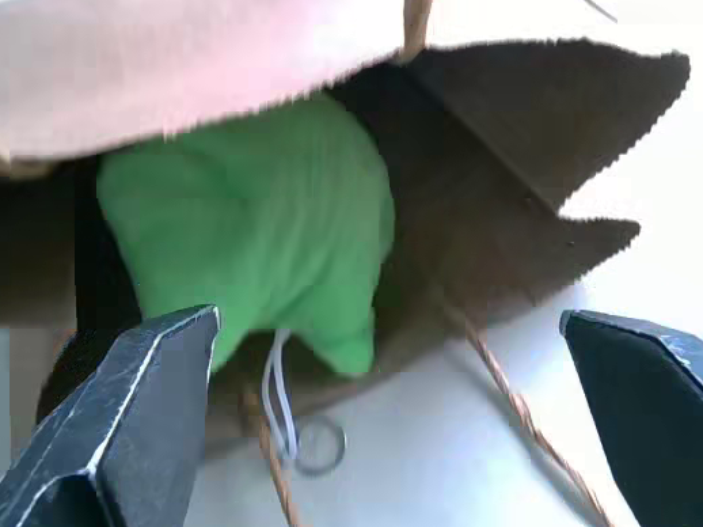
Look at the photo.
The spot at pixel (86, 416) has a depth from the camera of 2.5 in.
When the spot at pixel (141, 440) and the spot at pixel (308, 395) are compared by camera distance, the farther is the spot at pixel (308, 395).
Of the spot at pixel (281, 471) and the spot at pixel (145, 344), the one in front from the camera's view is the spot at pixel (145, 344).
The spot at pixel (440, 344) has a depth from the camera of 6.5 in.
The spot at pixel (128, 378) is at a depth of 2.7 in.
